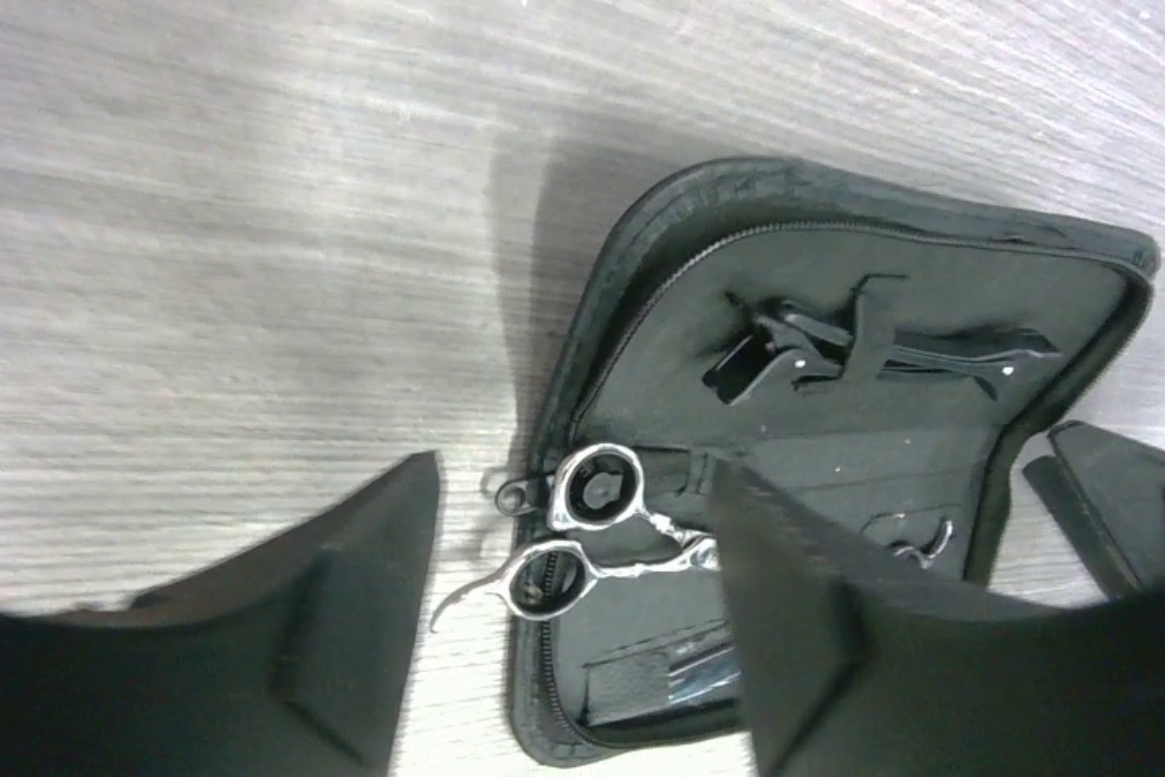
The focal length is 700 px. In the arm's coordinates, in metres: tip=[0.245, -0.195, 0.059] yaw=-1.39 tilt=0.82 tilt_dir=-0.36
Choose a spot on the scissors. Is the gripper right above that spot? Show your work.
Scissors: at (607, 462)
Spot straight below the gripper: (490, 428)
Offset right in the image ≈ 0.028 m
Offset up in the image ≈ -0.009 m
Image right, in the arm's axes = (cos(yaw), sin(yaw)) = (cos(-1.39), sin(-1.39)) = (0.180, -0.984)
Image up, in the arm's axes = (-sin(yaw), cos(yaw)) = (0.984, 0.180)
Move = offset right × image right + offset up × image up = 0.028 × (0.180, -0.984) + (-0.009) × (0.984, 0.180) = (-0.004, -0.029) m
Target = tip + move = (0.245, -0.195) + (-0.004, -0.029) = (0.241, -0.224) m
Distance to move = √((-0.004)² + (-0.029)²) = 0.029 m
Lined up (within 0.02 m)? 0.029 ≥ 0.02, so no
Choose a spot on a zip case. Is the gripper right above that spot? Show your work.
Zip case: at (845, 327)
Spot straight below the gripper: (490, 428)
Offset right in the image ≈ 0.092 m
Offset up in the image ≈ 0.026 m
Image right, in the arm's axes = (cos(yaw), sin(yaw)) = (cos(-1.39), sin(-1.39)) = (0.180, -0.984)
Image up, in the arm's axes = (-sin(yaw), cos(yaw)) = (0.984, 0.180)
Move = offset right × image right + offset up × image up = 0.092 × (0.180, -0.984) + 0.026 × (0.984, 0.180) = (0.042, -0.086) m
Target = tip + move = (0.245, -0.195) + (0.042, -0.086) = (0.287, -0.281) m
Distance to move = √(0.042² + (-0.086)²) = 0.096 m
Lined up (within 0.02 m)? 0.096 ≥ 0.02, so no
